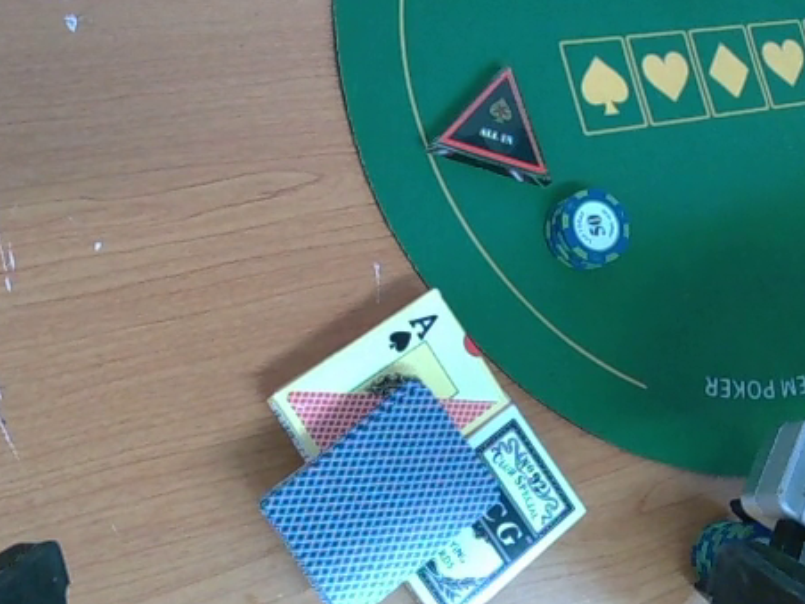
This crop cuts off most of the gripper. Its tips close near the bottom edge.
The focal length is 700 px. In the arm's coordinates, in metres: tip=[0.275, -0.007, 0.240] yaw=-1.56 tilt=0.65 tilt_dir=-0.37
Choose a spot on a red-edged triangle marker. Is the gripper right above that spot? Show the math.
Red-edged triangle marker: pixel (490, 134)
Going straight down, the gripper lands at: (251, 491)
Gap right in the picture ~ 0.114 m
Gap up in the picture ~ 0.179 m
Picture right, in the arm's axes = (cos(yaw), sin(yaw)) = (cos(-1.56), sin(-1.56)) = (0.011, -1.000)
Picture up, in the arm's axes = (-sin(yaw), cos(yaw)) = (1.000, 0.011)
Move = gap right * picture right + gap up * picture up = 0.114 * (0.011, -1.000) + 0.179 * (1.000, 0.011) = (0.180, -0.112) m
New position = tip + move = (0.275, -0.007) + (0.180, -0.112) = (0.455, -0.119) m
Length of the move = sqrt(0.180**2 + (-0.112)**2) = 0.212 m
Lined up (within 0.02 m)? 0.212 >= 0.02, so no
